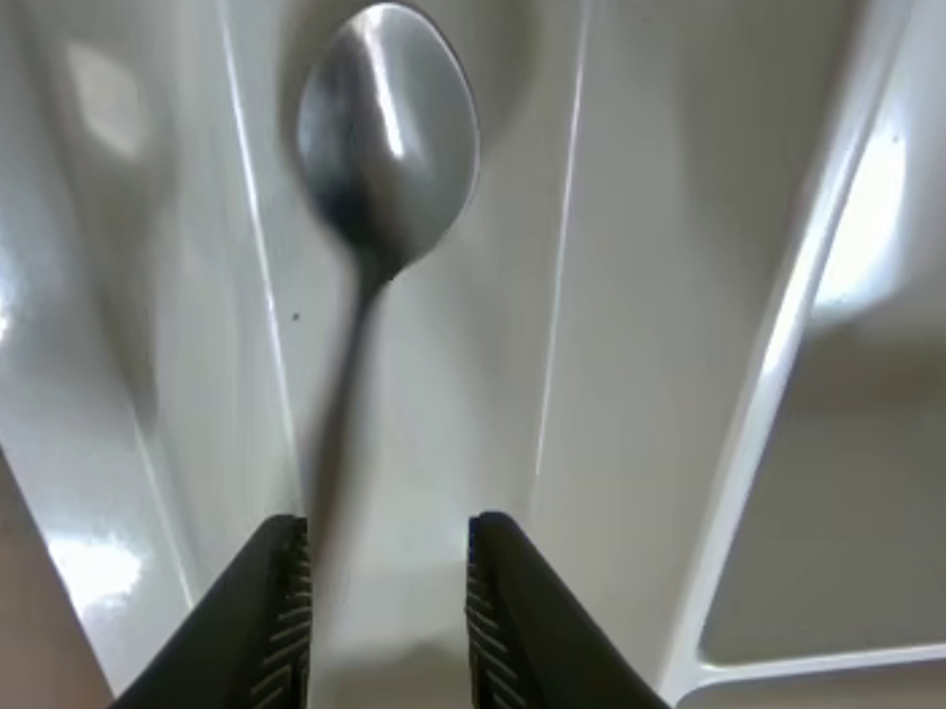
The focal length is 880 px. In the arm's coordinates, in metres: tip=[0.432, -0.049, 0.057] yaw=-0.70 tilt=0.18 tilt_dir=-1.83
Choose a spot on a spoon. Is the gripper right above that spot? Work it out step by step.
Spoon: at (384, 101)
Spot straight below the gripper: (364, 244)
Offset right in the picture: about 0.003 m
Offset up in the picture: about 0.025 m
Picture right, in the arm's axes = (cos(yaw), sin(yaw)) = (cos(-0.70), sin(-0.70)) = (0.765, -0.644)
Picture up, in the arm's axes = (-sin(yaw), cos(yaw)) = (0.644, 0.765)
Move = offset right * picture right + offset up * picture up = 0.003 * (0.765, -0.644) + 0.025 * (0.644, 0.765) = (0.018, 0.017) m
Goal = tip + move = (0.432, -0.049) + (0.018, 0.017) = (0.450, -0.032) m
Distance to move = sqrt(0.018^2 + 0.017^2) = 0.025 m
Lined up (within 0.02 m)? 0.025 >= 0.02, so no
